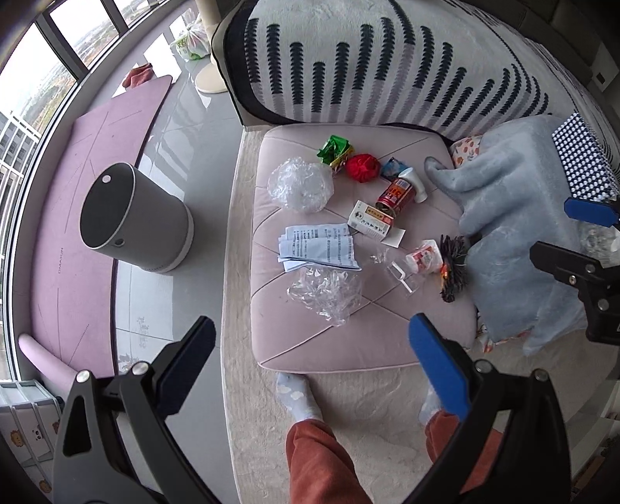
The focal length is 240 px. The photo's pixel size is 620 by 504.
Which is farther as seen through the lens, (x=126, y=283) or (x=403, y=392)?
(x=126, y=283)

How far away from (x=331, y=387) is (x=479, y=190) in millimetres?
611

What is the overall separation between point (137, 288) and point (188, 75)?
1.046 metres

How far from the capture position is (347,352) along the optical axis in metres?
0.483

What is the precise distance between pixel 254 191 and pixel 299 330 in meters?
0.416

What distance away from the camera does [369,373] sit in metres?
0.565

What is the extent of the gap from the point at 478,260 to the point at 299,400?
21.50 inches

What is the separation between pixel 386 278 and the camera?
0.517 m

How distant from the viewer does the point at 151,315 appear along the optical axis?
61.8cm

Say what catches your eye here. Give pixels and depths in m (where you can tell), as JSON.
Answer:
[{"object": "clear wrap", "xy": [326, 291]}, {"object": "pink ottoman", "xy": [310, 341], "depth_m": 0.490}, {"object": "open bin", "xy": [130, 219], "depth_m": 0.397}, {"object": "plastic ball", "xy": [300, 184], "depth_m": 0.491}, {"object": "leaflet", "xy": [318, 250], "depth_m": 0.485}]

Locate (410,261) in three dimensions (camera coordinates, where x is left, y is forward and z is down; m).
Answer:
(-0.222, 0.495, 0.022)

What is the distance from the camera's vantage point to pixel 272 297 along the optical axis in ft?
1.712

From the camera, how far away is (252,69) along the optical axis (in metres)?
0.392

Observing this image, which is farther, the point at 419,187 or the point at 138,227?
the point at 419,187

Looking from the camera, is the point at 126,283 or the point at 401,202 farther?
the point at 126,283

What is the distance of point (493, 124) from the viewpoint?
1.581 feet

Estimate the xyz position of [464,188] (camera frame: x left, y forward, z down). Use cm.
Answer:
(-37.2, 47.5, -15.3)

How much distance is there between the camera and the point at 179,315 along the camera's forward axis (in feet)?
2.026
